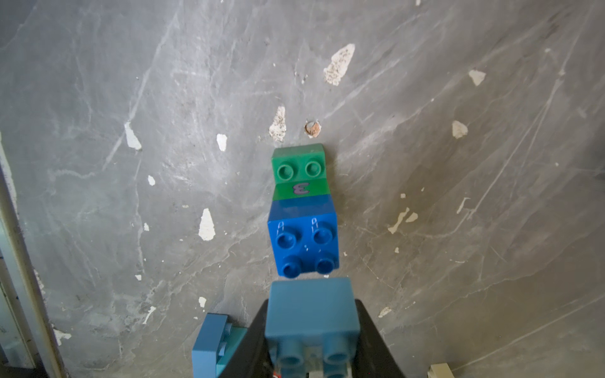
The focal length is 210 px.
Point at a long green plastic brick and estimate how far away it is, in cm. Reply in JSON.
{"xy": [299, 163], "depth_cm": 12.6}
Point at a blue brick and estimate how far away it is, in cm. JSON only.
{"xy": [303, 227], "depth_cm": 10.4}
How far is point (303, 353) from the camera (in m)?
0.07
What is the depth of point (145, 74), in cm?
12.2
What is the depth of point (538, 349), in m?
0.26
